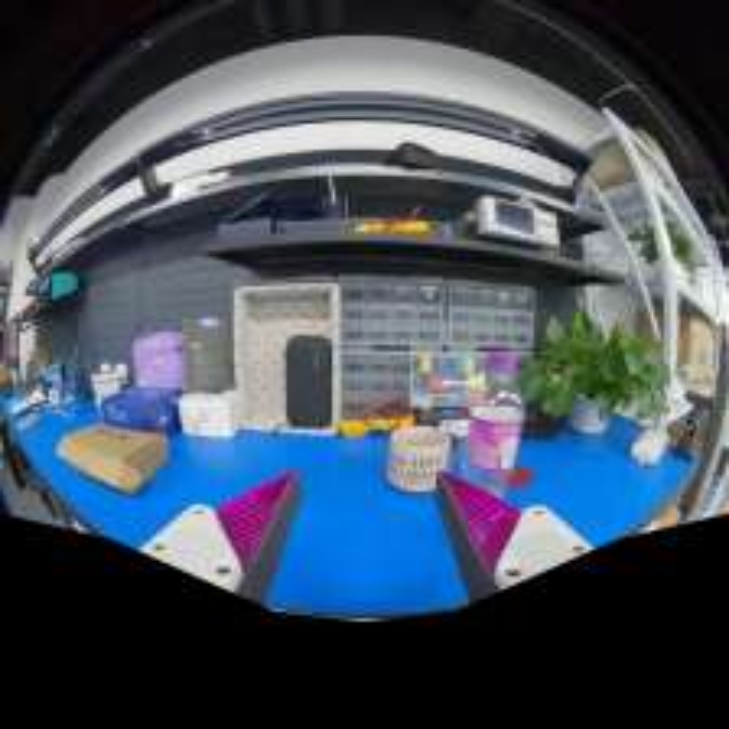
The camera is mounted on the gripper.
The small white ribbed cup at (418, 457) is approximately 0.089 metres in width.
A straight line from the pink label at (493, 434) to the purple container at (161, 362) would be 0.784 metres long.
